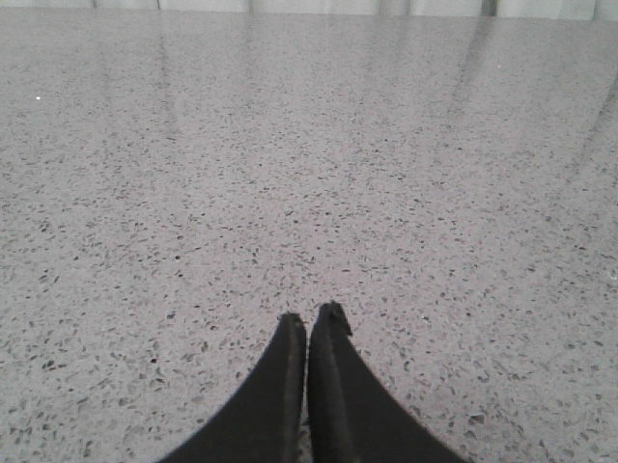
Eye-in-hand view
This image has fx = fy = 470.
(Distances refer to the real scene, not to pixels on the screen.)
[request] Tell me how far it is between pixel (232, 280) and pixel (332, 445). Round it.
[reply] Around 13 cm
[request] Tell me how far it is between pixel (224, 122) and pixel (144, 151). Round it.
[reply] Around 6 cm
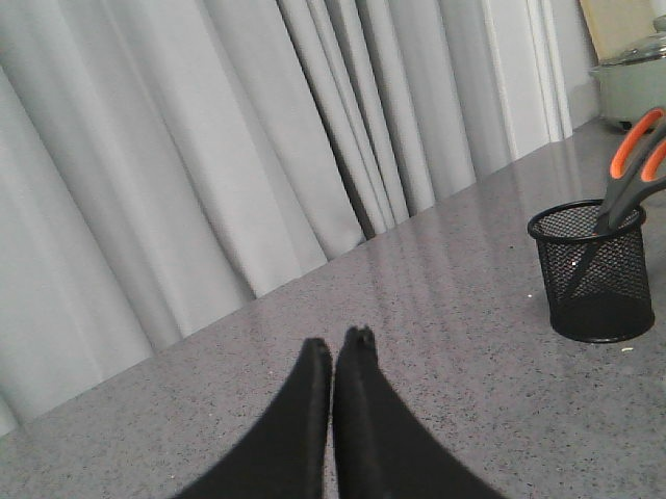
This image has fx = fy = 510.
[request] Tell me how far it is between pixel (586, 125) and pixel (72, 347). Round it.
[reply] Around 112 cm
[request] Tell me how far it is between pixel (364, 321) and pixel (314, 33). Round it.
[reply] Around 45 cm
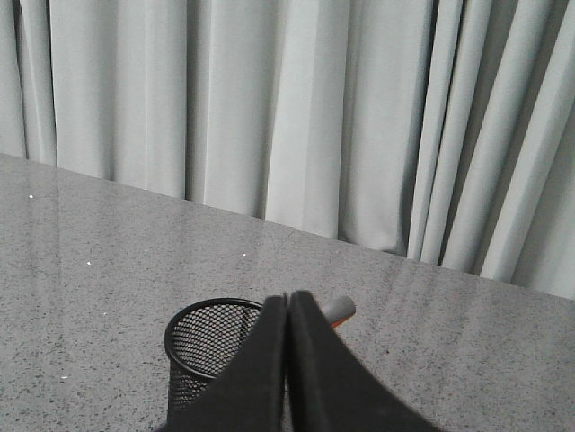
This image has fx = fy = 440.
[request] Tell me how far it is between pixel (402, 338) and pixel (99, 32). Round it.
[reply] Around 69 cm
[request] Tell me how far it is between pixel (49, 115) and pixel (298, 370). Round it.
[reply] Around 90 cm
